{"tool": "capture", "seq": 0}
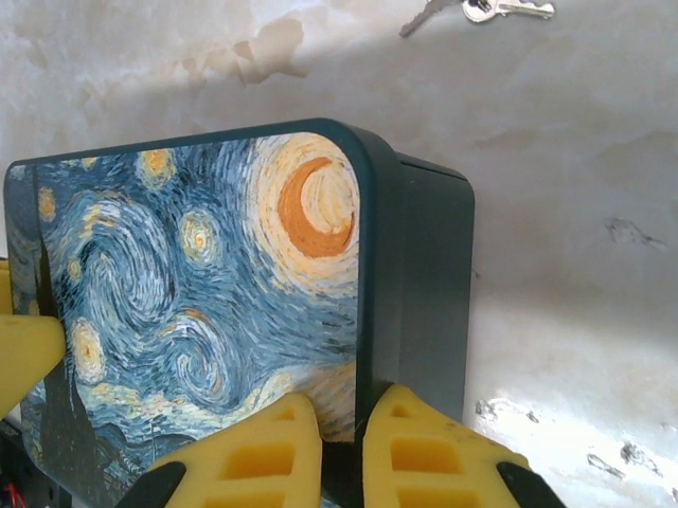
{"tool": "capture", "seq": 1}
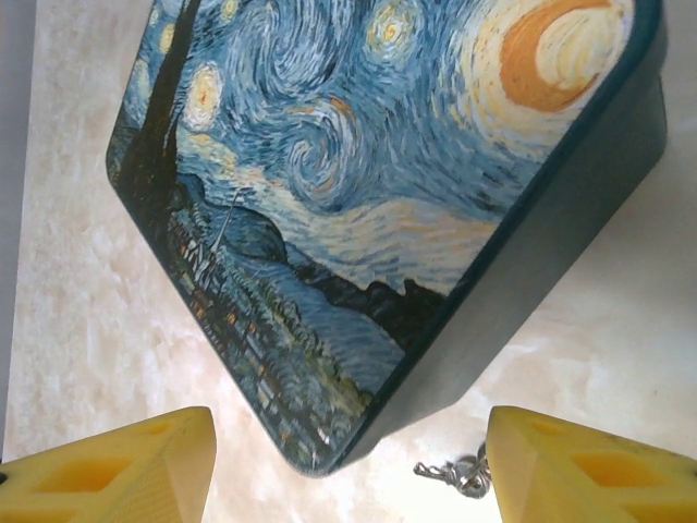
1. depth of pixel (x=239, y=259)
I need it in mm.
128 millimetres
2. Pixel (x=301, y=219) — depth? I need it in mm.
112 millimetres
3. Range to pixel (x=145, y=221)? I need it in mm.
166 millimetres
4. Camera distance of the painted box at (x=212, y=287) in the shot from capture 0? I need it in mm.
103 millimetres
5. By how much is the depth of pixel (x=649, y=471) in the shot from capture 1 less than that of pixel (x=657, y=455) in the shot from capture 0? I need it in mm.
64 millimetres
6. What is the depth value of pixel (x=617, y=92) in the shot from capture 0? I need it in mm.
126 millimetres
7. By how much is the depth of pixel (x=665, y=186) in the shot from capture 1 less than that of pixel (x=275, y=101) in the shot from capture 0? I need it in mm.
66 millimetres
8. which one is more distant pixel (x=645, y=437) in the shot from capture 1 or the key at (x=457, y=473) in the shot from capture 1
the key at (x=457, y=473) in the shot from capture 1
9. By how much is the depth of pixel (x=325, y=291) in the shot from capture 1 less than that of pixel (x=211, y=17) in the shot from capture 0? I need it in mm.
99 millimetres
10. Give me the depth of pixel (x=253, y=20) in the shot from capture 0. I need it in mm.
192 millimetres
